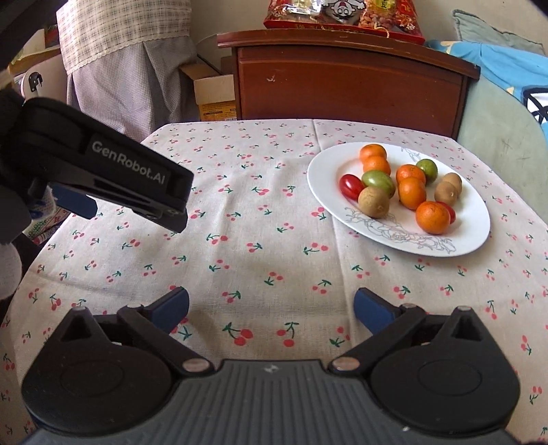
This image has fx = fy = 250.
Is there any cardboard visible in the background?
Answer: Yes, there is an open cardboard box behind the table.
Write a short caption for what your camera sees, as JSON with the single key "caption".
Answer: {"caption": "A white plate of small colorful fruits on a table with a red-patterned cloth"}
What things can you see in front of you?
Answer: I can see a plate of small fruits on a patterned tablecloth, a brown wooden piece of furniture, a cardboard box and black gripper parts.
How much depth separates the point @ [373, 202] from the dark wooden cabinet @ [349, 82] in centimetres?
Answer: 18.7 centimeters.
